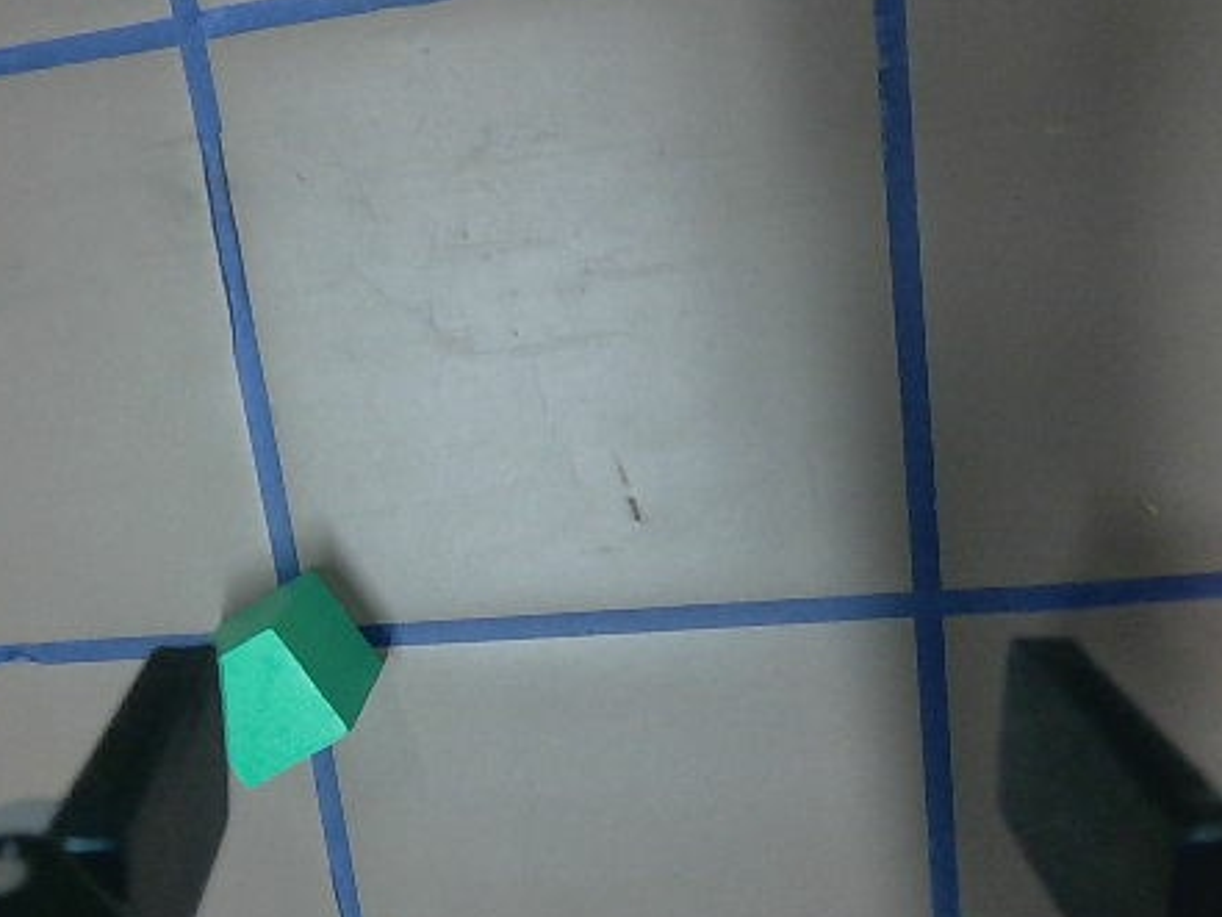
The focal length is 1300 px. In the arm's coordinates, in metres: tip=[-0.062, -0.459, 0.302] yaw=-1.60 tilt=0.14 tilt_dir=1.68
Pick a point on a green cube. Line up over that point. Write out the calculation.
Green cube: pixel (295, 660)
Going straight down, the gripper lands at: (691, 266)
Gap right in the picture ~ -0.135 m
Gap up in the picture ~ -0.133 m
Picture right, in the arm's axes = (cos(yaw), sin(yaw)) = (cos(-1.60), sin(-1.60)) = (-0.029, -1.000)
Picture up, in the arm's axes = (-sin(yaw), cos(yaw)) = (1.000, -0.029)
Move = gap right * picture right + gap up * picture up = -0.135 * (-0.029, -1.000) + (-0.133) * (1.000, -0.029) = (-0.129, 0.139) m
Goal = tip + move = (-0.062, -0.459) + (-0.129, 0.139) = (-0.191, -0.320) m
Length of the move = sqrt((-0.129)**2 + 0.139**2) = 0.190 m
Lined up already (within 0.02 m)? 0.190 >= 0.02, so no
